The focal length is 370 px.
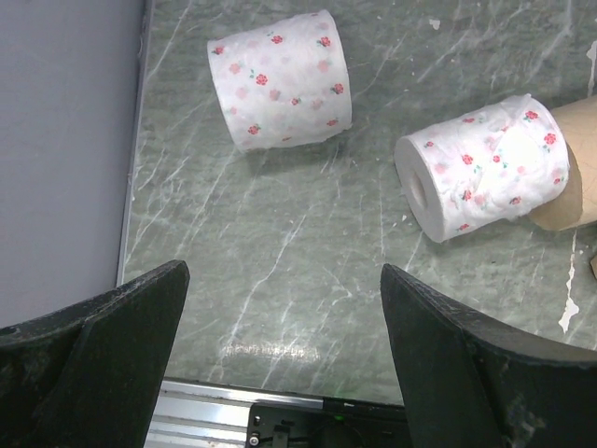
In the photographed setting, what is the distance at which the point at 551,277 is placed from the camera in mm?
404

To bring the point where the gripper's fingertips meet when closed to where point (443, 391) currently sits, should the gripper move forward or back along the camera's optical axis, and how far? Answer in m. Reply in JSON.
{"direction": "back", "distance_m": 0.062}

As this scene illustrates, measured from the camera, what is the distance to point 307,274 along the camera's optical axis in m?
0.412

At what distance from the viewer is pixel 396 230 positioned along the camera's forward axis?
0.409 m

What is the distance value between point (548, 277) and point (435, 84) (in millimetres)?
251

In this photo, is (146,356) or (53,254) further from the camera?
(53,254)

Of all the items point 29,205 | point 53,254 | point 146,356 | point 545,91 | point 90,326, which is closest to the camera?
point 90,326

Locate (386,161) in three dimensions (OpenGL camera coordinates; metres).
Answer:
(0.100, 0.072, -0.410)

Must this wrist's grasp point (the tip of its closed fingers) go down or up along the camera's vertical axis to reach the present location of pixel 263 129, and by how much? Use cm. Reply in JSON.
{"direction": "up", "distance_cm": 10.8}

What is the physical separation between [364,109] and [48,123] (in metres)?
0.308

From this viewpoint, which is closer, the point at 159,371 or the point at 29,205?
the point at 159,371

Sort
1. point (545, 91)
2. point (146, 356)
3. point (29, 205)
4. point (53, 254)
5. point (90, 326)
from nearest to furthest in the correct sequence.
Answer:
point (90, 326)
point (146, 356)
point (29, 205)
point (53, 254)
point (545, 91)

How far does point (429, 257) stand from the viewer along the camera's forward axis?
0.408 m

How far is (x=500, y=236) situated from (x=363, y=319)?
7.07 inches

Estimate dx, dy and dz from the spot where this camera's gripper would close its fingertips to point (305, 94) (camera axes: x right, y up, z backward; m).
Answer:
(0.006, 0.133, -0.167)

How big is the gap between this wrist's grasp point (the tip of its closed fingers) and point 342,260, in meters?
0.267

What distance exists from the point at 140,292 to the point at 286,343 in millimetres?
329

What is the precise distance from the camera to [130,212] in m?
0.418

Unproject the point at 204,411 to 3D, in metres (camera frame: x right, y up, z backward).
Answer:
(-0.106, -0.211, -0.413)

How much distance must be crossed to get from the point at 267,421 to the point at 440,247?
275 mm

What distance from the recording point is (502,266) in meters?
0.406

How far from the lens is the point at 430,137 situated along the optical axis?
0.321m

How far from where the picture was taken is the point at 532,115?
0.306m

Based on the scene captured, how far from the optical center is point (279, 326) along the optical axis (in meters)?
0.413

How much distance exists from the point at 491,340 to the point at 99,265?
1.389 ft

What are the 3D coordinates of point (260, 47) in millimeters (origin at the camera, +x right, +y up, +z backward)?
(-32, 154, -313)

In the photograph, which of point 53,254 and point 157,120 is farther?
point 157,120
